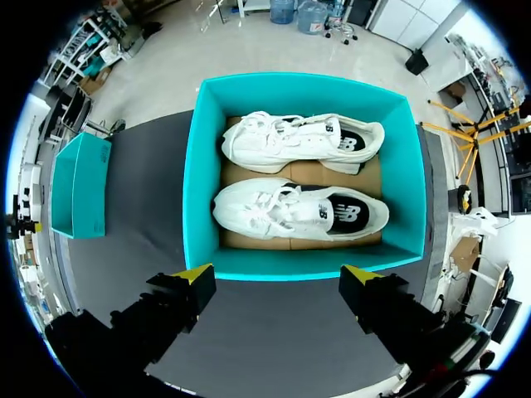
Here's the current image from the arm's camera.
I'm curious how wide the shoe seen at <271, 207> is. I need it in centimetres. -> roughly 7.7 cm
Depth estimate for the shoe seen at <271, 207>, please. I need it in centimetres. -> I'd say 24.5 cm.
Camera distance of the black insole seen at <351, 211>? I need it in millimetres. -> The depth is 292 mm.
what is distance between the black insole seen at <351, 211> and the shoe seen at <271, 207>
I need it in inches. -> About 5.8 in.
